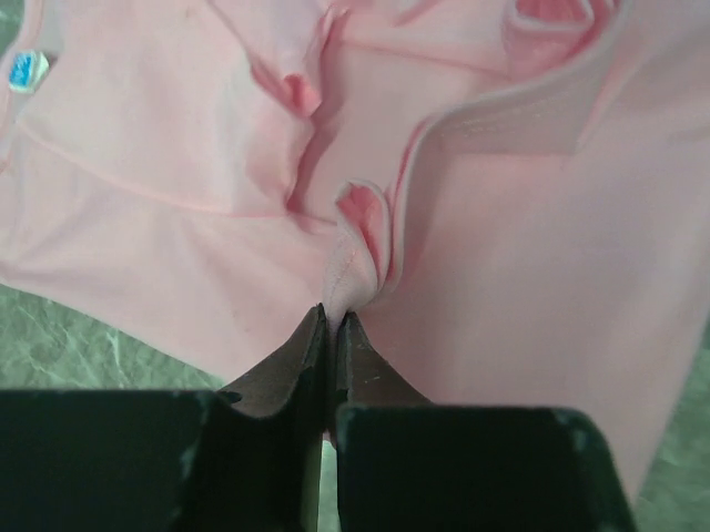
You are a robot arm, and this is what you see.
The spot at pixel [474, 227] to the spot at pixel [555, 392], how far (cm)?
Looks like 8.1 centimeters.

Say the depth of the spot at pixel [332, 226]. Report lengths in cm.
Somewhere near 22.1 centimeters.

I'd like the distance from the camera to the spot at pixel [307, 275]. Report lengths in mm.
The spot at pixel [307, 275] sits about 222 millimeters away.

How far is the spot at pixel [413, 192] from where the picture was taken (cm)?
About 18.8 centimeters from the camera.

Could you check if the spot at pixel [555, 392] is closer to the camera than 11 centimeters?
no

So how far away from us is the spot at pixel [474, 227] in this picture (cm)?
Looks like 19.7 centimeters.

